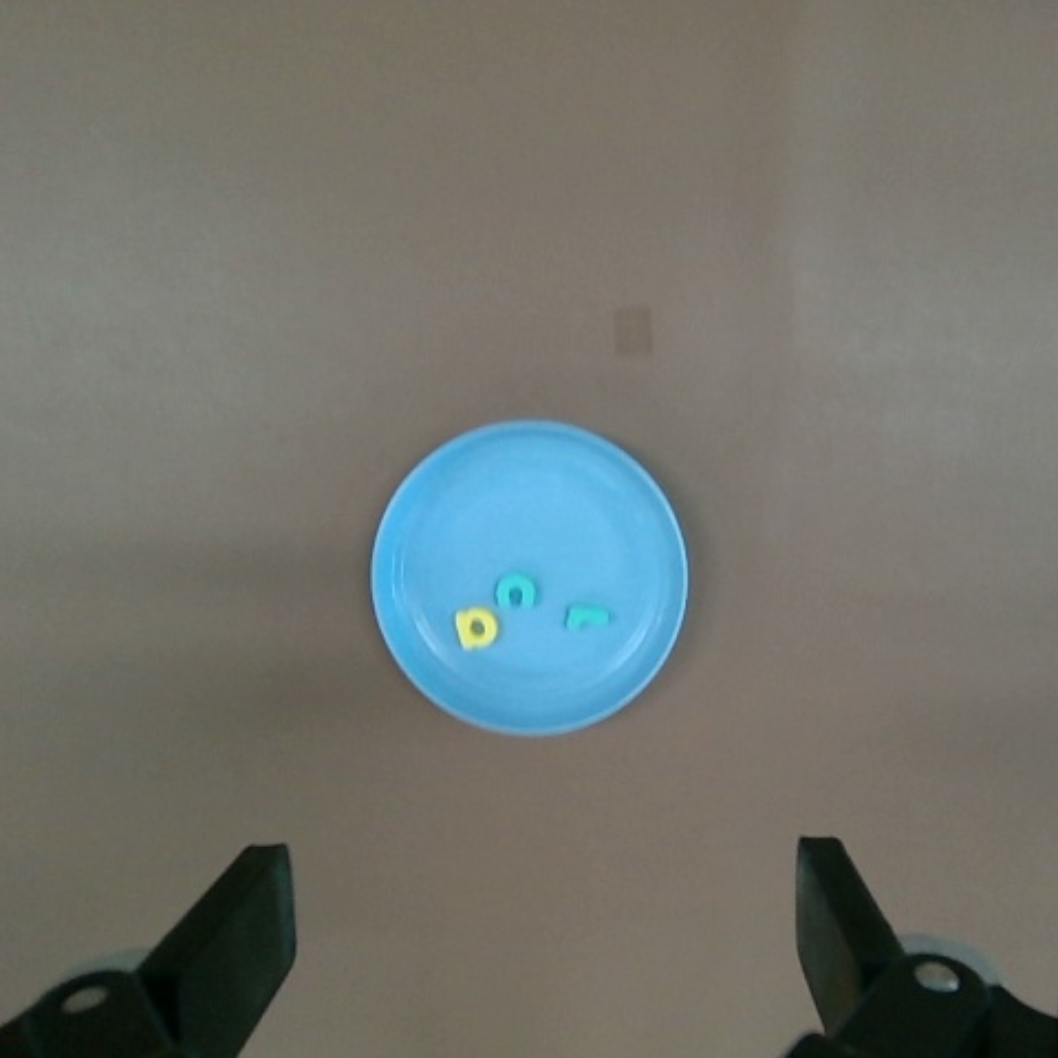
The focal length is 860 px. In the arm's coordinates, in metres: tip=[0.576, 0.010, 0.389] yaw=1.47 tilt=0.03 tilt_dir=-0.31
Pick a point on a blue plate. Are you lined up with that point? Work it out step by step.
Blue plate: at (532, 574)
Spot straight below the gripper: (593, 561)
Offset right in the image ≈ -0.039 m
Offset up in the image ≈ -0.008 m
Image right, in the arm's axes = (cos(yaw), sin(yaw)) = (cos(1.47), sin(1.47)) = (0.101, 0.995)
Image up, in the arm's axes = (-sin(yaw), cos(yaw)) = (-0.995, 0.101)
Move = offset right × image right + offset up × image up = -0.039 × (0.101, 0.995) + (-0.008) × (-0.995, 0.101) = (0.004, -0.040) m
New position = tip + move = (0.576, 0.010) + (0.004, -0.040) = (0.580, -0.030) m
Distance to move = √(0.004² + (-0.040)²) = 0.040 m
Lined up (within 0.02 m)? 0.040 ≥ 0.02, so no
